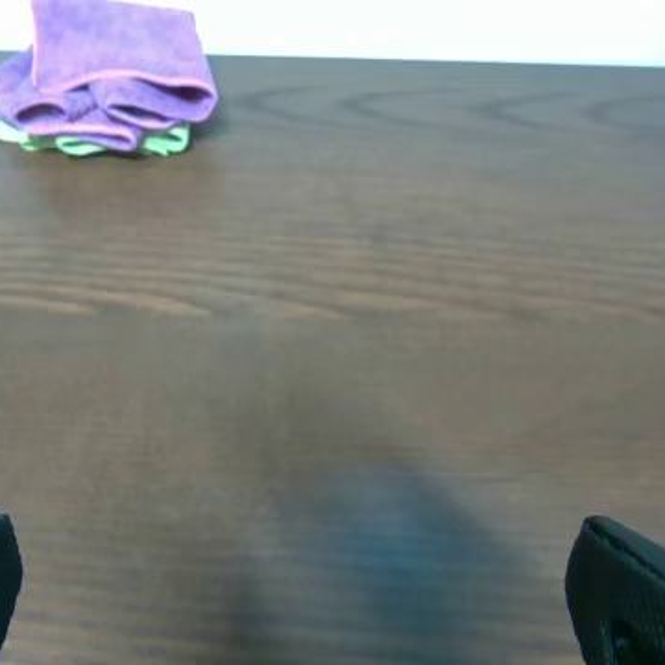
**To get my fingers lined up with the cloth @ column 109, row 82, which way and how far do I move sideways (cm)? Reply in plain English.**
The left/right gap between the gripper fingers and the cloth @ column 109, row 82 measures 11.8 centimeters to the left.

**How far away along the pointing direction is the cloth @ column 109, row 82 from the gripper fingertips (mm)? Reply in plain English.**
Projected onto the approach axis, the distance from the fingertips to the cloth @ column 109, row 82 comes to 355 millimeters.

